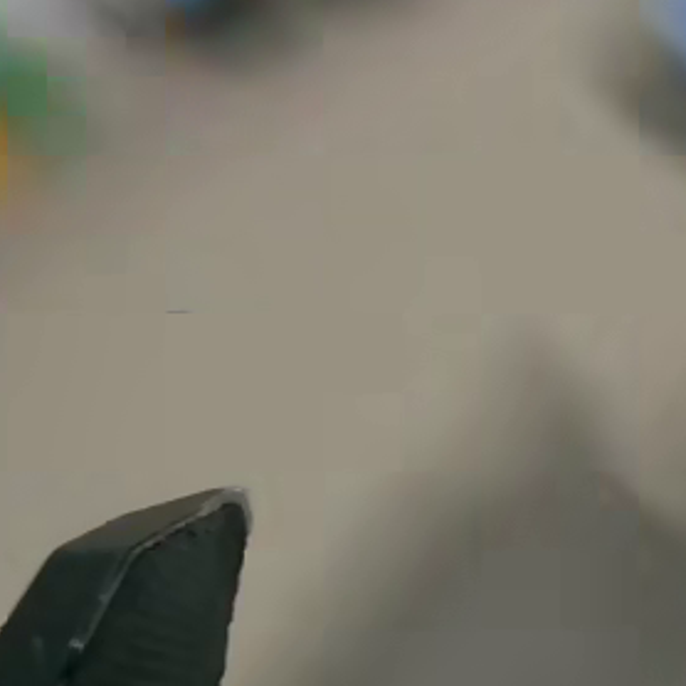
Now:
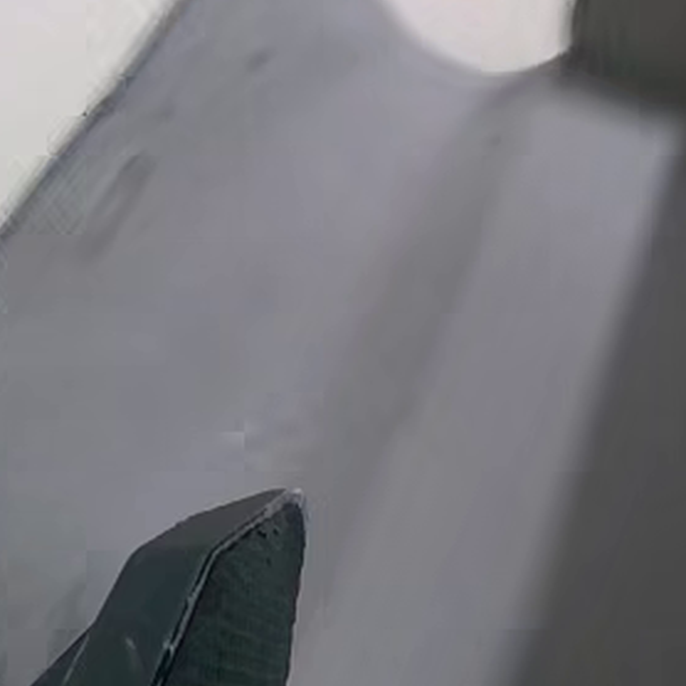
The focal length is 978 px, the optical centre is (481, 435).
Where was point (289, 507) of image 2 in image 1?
on the gripper
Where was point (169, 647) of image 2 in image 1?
on the gripper
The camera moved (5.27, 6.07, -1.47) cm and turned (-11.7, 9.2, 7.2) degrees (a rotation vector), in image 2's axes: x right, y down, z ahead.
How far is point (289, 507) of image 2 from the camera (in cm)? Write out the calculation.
In image 1: it moves with the camera, so can't triangulate
Depth ≈ 9.7 cm
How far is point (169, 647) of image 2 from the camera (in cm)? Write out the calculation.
In image 1: it moves with the camera, so can't triangulate
Depth ≈ 6.7 cm
